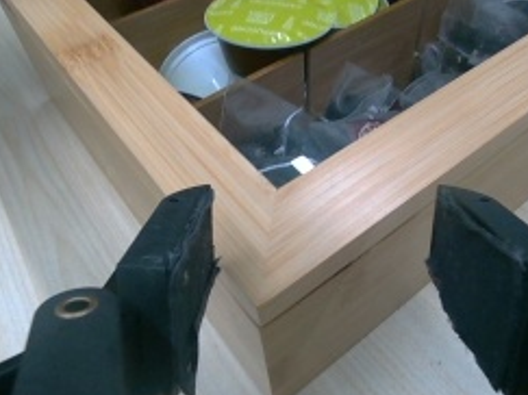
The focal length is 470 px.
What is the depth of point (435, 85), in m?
0.209
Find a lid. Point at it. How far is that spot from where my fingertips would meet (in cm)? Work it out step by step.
Where the fingertips would meet: pixel (319, 215), depth ≈ 11.2 cm
Lid: pixel (264, 16), depth ≈ 18.7 cm
Ahead = object depth - fingertip depth = 18.7 - 11.2 = 7.5 cm
Right of the fingertips ≈ -1.6 cm
Down from the fingertips ≈ -7.5 cm
Straight-line distance = √(ahead² + right² + down²) = √(7.5² + (-1.6)² + (-7.5)²) = 10.7 cm
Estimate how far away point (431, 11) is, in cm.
21.5
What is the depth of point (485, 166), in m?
0.142
